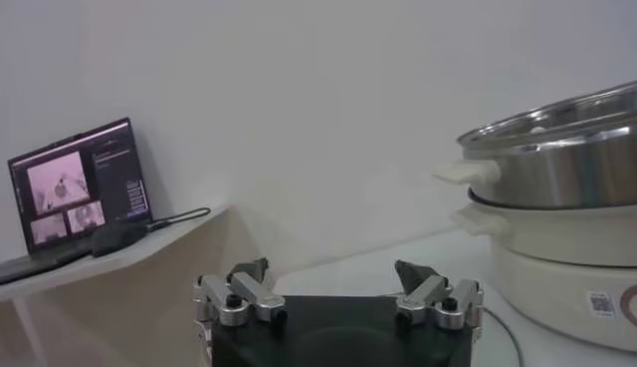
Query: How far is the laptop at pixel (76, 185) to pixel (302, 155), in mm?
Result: 592 mm
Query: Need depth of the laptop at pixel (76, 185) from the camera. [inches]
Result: 32.6 in
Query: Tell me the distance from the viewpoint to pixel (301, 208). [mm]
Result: 768 mm
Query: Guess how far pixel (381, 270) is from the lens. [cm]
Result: 63.3 cm
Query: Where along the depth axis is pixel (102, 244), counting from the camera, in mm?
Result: 528 mm
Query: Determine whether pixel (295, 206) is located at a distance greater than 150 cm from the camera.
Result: No
